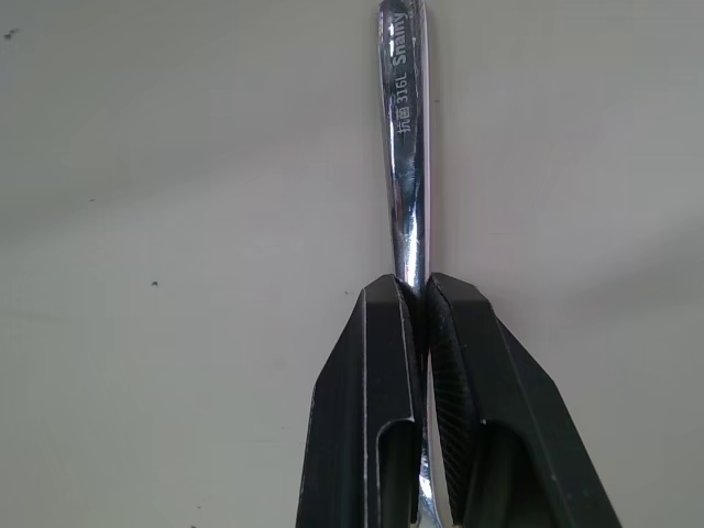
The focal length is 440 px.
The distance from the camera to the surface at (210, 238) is 11.2 centimetres.
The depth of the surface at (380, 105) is 10.6 centimetres.
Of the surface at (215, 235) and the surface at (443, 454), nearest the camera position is the surface at (443, 454).
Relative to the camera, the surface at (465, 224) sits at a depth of 10.3 centimetres.
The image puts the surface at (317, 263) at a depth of 10.8 centimetres.
